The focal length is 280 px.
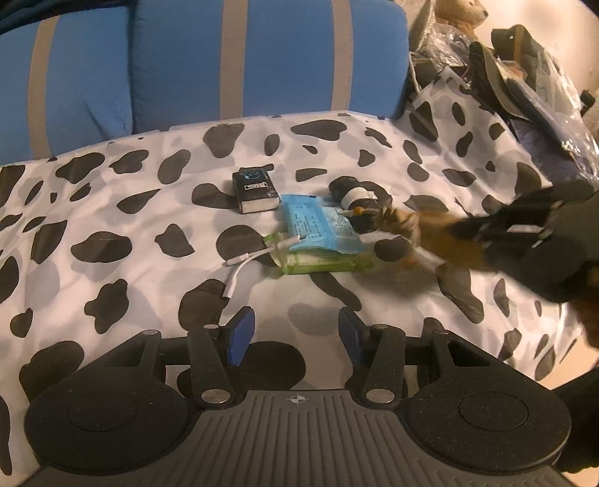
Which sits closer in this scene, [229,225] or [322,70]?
[229,225]

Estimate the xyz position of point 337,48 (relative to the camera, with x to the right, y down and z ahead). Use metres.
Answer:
(0.081, -0.405, 0.447)

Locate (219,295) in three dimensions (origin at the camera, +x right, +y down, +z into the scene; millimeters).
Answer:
(-76, 45, 265)

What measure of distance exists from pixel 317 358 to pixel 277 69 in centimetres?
48.5

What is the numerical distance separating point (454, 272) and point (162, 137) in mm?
513

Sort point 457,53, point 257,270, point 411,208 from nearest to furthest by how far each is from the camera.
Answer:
point 257,270 < point 411,208 < point 457,53

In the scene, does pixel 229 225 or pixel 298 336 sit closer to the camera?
pixel 298 336

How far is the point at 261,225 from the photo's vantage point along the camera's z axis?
0.339 meters

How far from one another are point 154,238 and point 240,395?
286mm

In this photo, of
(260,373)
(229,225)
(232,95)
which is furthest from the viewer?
(232,95)

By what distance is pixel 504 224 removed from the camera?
188 mm

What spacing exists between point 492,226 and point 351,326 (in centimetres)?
17.3

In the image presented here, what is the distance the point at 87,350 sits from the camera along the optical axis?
191 mm

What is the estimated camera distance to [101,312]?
8.81 inches

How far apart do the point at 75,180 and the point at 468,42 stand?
985mm

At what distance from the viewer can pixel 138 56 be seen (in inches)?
13.83

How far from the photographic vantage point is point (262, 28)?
1.275ft

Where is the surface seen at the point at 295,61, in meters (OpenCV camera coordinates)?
(-0.003, -0.359, 0.442)

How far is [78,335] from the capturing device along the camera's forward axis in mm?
199

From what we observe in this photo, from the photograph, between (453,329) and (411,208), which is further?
(411,208)

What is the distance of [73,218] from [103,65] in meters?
0.304

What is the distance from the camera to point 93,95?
0.341 meters

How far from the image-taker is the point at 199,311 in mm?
249
